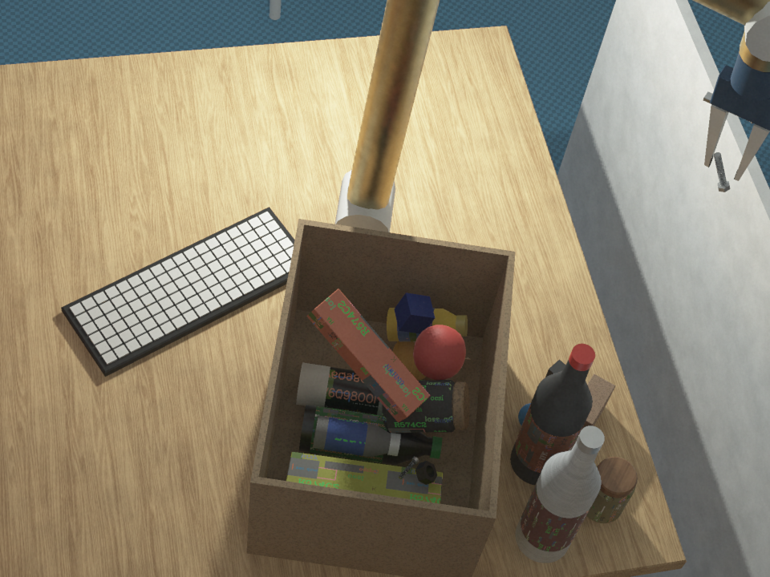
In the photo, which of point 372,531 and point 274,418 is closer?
point 372,531

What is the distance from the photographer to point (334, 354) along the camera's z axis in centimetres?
203.4

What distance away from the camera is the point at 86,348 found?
1998 mm

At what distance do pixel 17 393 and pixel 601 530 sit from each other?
838 millimetres

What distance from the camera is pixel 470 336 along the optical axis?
6.812 ft

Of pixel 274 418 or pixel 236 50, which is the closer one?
pixel 274 418

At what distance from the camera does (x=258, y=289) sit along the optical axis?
207.0cm

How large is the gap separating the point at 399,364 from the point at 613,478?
13.13 inches

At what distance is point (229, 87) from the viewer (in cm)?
229.9

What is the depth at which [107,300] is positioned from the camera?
6.664ft

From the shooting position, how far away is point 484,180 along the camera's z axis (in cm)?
224.6

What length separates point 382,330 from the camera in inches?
81.32

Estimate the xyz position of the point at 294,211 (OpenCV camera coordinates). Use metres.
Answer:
(-0.141, -0.120, 2.173)

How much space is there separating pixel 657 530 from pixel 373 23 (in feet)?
6.305

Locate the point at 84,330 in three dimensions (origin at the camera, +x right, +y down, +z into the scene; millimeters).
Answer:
(-433, 61, 2000)

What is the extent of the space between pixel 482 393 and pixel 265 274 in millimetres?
379

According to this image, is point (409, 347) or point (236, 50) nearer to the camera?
point (409, 347)
